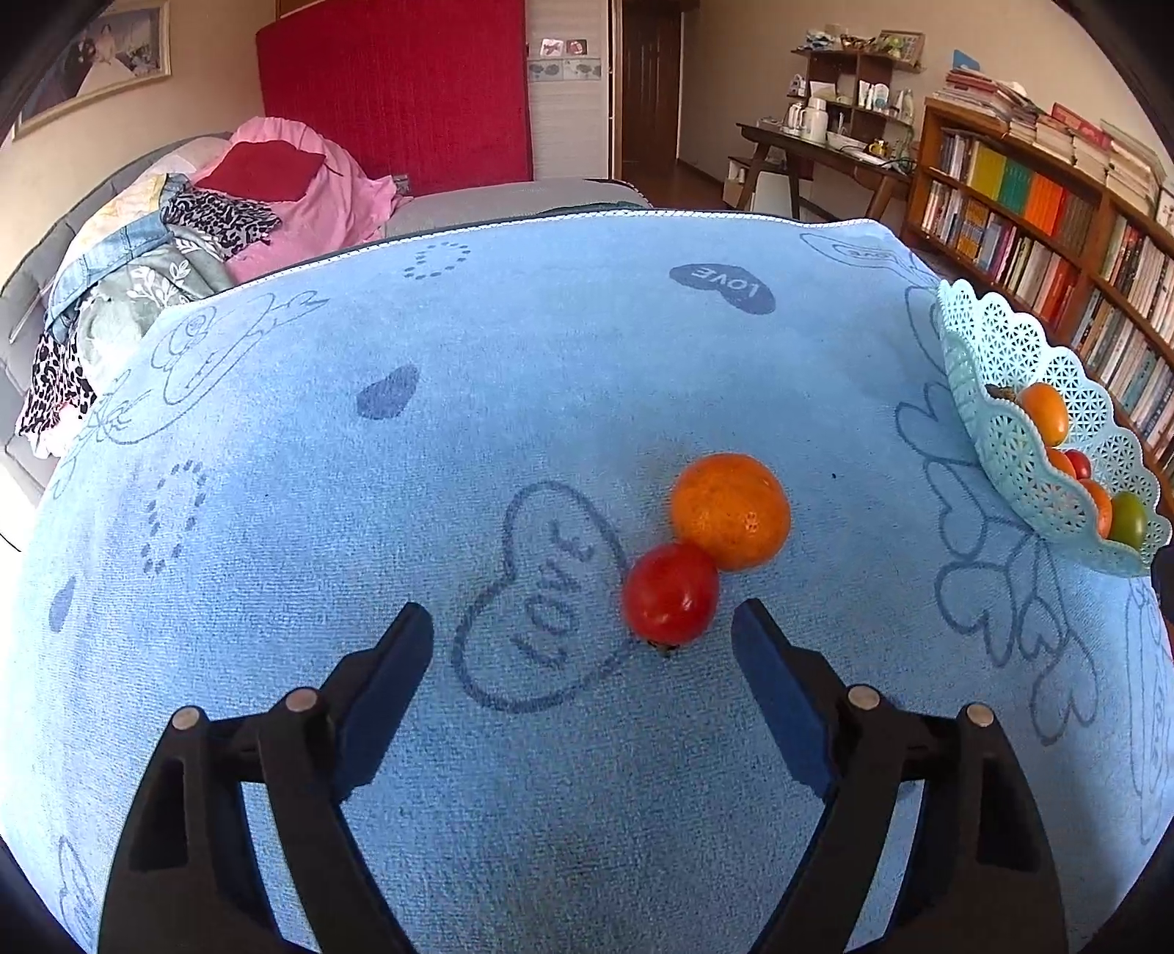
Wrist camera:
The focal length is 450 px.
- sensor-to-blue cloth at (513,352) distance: 0.213 m
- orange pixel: (731,511)
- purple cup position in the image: purple cup not found
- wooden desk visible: yes
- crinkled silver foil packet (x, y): no crinkled silver foil packet in view
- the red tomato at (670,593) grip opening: 0.027 m
